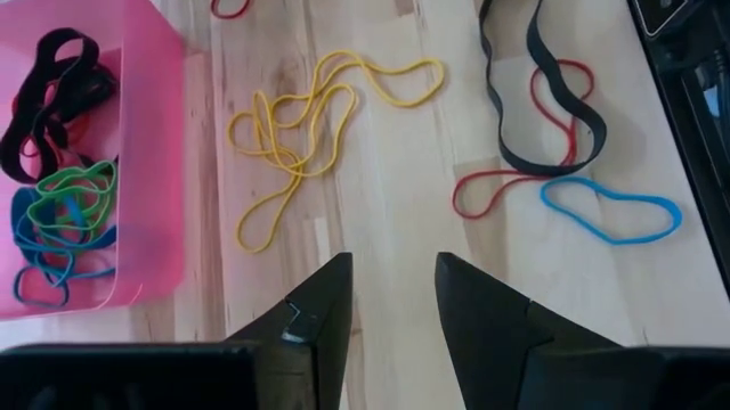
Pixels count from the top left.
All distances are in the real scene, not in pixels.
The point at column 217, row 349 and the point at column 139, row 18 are 13.2 inches apart.
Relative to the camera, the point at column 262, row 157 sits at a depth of 11.5 inches.
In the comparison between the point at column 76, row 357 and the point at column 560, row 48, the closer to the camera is the point at column 76, row 357.
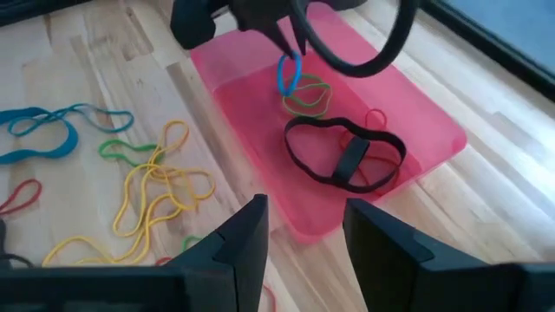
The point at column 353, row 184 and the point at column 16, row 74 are 18.6 inches apart.
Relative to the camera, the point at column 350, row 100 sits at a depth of 14.1 inches.
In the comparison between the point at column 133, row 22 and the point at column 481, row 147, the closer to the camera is the point at column 481, row 147.
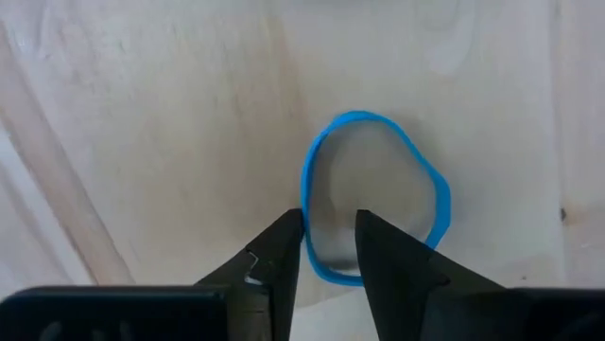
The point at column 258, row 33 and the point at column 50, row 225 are 3.5 inches apart.
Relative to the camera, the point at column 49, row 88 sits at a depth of 3.3 inches.
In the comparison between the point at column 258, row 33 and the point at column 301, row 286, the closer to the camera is the point at column 258, row 33.
